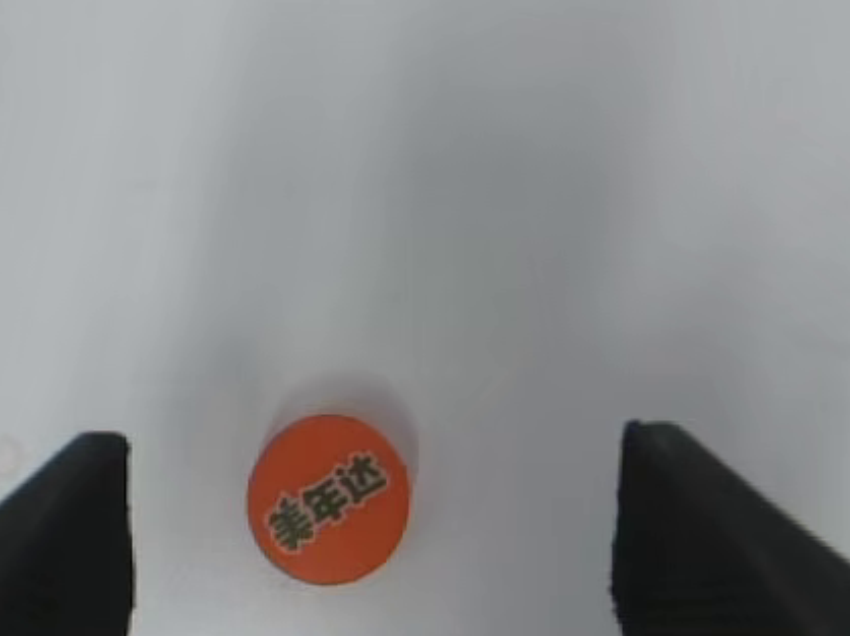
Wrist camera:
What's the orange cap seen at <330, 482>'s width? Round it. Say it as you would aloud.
three centimetres

